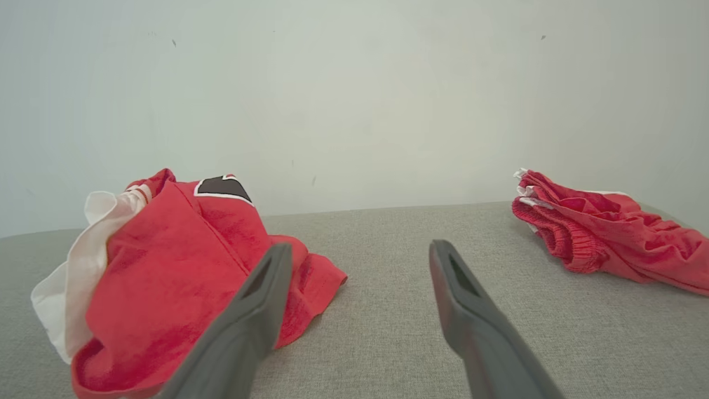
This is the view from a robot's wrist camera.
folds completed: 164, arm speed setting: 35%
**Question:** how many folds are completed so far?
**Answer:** 164 folds

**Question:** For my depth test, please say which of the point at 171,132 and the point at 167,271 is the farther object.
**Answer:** the point at 171,132

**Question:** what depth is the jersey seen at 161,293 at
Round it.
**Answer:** 8 inches

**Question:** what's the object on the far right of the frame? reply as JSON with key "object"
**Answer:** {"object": "crumpled red garment"}

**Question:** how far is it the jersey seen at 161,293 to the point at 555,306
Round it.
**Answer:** 11 inches

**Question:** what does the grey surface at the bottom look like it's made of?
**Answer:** It looks like a woven grey fabric.

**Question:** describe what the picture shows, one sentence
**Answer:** Two crumpled red and white pieces of clothing lie on a grey surface in front of a pale wall, with two dark gripper fingers reaching in from the bottom.

